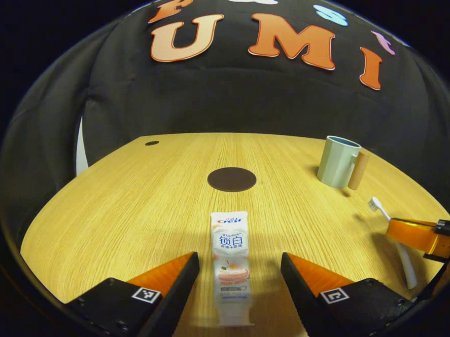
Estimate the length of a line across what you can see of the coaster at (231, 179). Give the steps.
Physical size ≈ 10.2 cm
Edge pixels: (207, 179), (256, 179)
Size in pixels = 256 - 207 = 49 px
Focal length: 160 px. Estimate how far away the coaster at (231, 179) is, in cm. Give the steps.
Depth = focal length * physical size / size in pixels = 160 * 10.2 / 49 = 33.3 cm
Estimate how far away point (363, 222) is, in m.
0.218
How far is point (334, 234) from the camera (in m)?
0.202
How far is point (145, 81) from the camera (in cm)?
46.3
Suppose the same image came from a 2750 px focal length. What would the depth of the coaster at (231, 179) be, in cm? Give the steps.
Depth = focal length * physical size / size in pixels = 2750 * 10.2 / 49 = 572.4 cm
